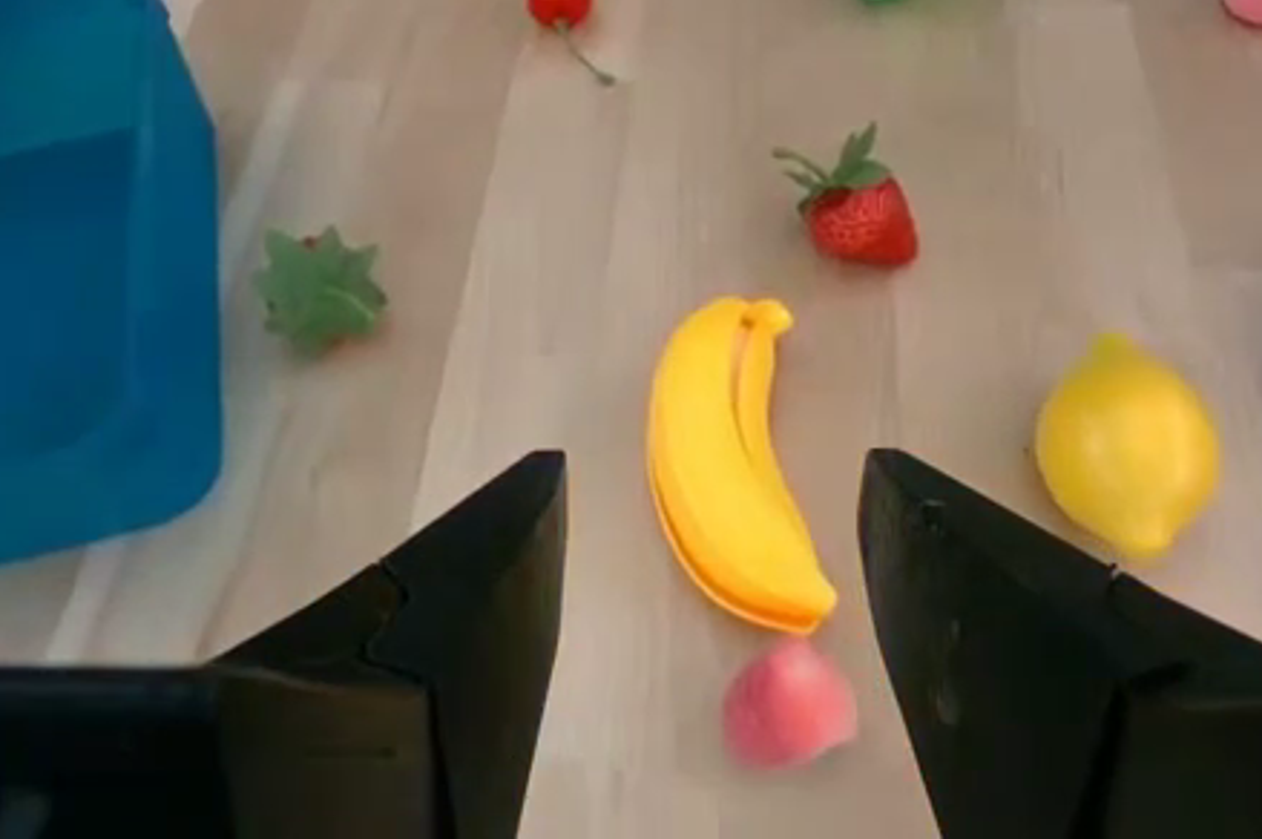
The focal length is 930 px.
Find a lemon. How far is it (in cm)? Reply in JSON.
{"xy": [1131, 443], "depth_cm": 22.8}
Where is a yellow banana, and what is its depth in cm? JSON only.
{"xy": [734, 464], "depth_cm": 23.8}
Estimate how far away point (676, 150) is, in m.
0.33
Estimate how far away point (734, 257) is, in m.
0.31
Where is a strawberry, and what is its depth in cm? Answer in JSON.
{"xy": [858, 211], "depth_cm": 28.6}
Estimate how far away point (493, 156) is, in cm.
33.7
